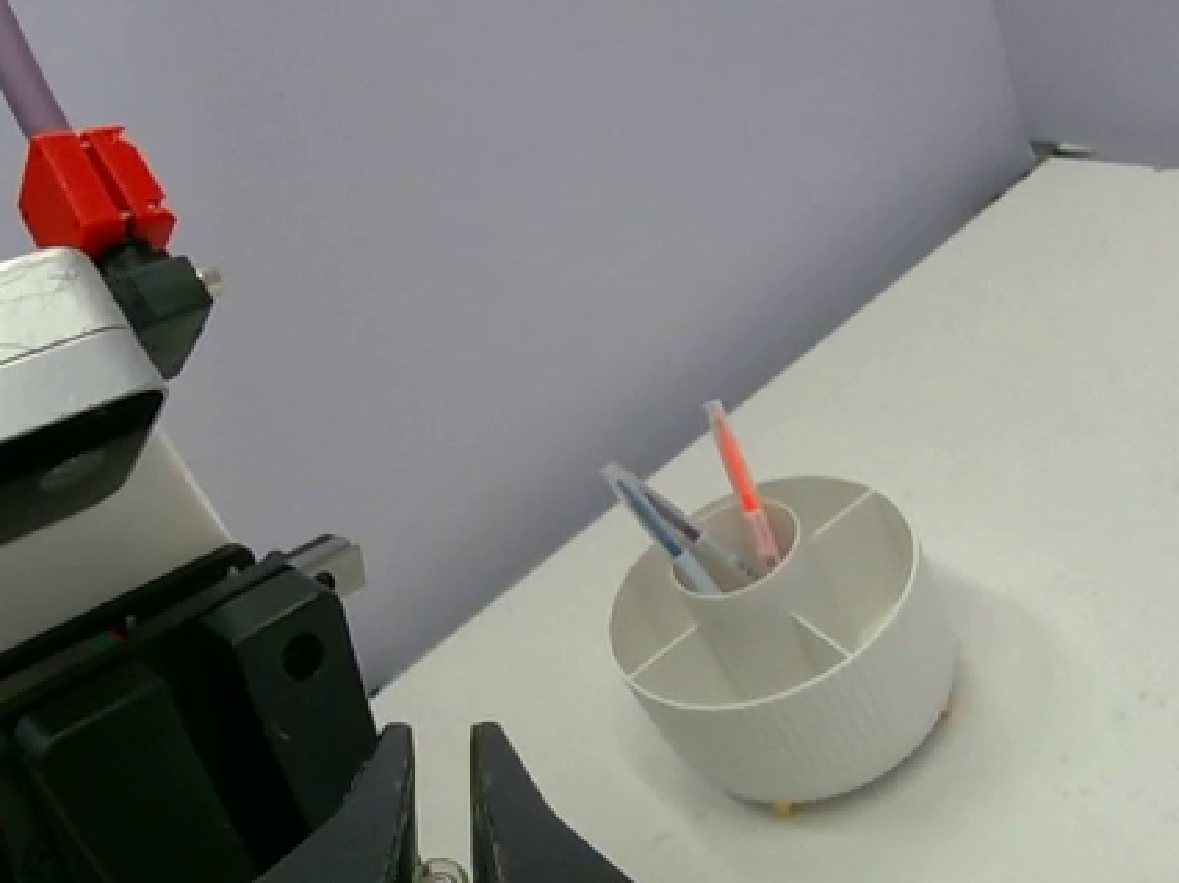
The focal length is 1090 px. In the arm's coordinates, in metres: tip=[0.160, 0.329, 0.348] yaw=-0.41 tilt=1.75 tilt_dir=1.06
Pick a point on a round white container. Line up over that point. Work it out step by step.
Round white container: pixel (795, 718)
Going straight down, the gripper lands: below the image
Offset right in the image ≈ 0.012 m
Offset up in the image ≈ 0.221 m
Image right, in the arm's axes = (cos(yaw), sin(yaw)) = (cos(-0.41), sin(-0.41)) = (0.917, -0.399)
Image up, in the arm's axes = (-sin(yaw), cos(yaw)) = (0.399, 0.917)
Move = offset right × image right + offset up × image up = 0.012 × (0.917, -0.399) + 0.221 × (0.399, 0.917) = (0.099, 0.198) m
Target = tip + move = (0.160, 0.329) + (0.099, 0.198) = (0.259, 0.527) m
Distance to move = √(0.099² + 0.198²) = 0.221 m
Lined up to begin with (within 0.02 m)? 0.221 ≥ 0.02, so no
